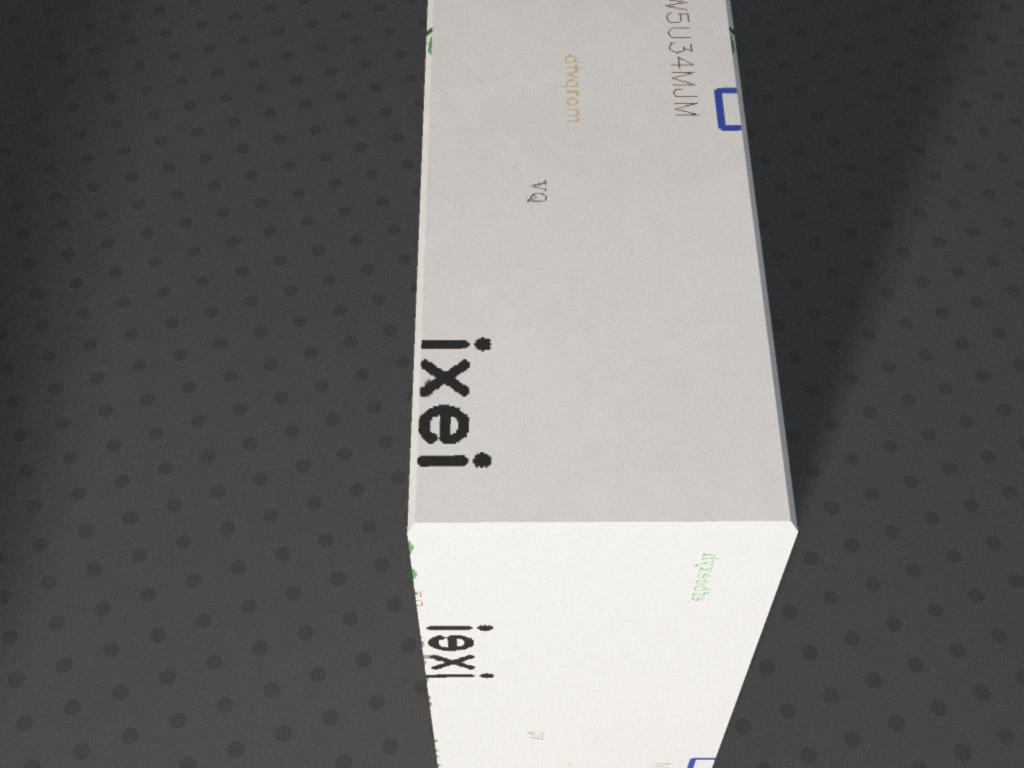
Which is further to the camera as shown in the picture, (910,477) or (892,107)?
(892,107)

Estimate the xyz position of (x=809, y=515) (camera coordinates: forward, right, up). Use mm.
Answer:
(340, 71, -31)

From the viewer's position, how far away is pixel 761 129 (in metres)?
0.408

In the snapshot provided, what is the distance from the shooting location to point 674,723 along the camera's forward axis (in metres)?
0.199

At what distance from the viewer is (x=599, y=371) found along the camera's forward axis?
161mm

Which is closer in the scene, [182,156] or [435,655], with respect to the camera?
[435,655]

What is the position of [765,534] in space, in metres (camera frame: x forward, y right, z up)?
(0.151, 0.027, -0.016)

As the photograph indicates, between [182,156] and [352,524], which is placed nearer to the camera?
[352,524]

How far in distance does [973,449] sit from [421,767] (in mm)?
154

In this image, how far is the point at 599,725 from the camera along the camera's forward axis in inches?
7.85

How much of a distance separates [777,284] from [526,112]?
0.207 m

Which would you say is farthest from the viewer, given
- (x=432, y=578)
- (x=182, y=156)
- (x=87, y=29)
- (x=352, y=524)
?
(x=87, y=29)

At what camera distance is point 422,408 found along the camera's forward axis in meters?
0.158

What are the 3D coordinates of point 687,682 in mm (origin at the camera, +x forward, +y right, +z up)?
(186, 23, -39)

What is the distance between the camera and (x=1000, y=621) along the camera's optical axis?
12.81 inches

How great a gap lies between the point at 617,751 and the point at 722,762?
0.351 ft

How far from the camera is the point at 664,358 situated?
6.36 inches

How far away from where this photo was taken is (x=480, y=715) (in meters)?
0.196

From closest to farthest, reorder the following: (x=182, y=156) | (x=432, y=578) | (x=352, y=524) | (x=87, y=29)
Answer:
(x=432, y=578), (x=352, y=524), (x=182, y=156), (x=87, y=29)

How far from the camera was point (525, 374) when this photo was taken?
16.0cm

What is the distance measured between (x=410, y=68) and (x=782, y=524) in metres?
0.297

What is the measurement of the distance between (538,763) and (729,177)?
0.303 ft
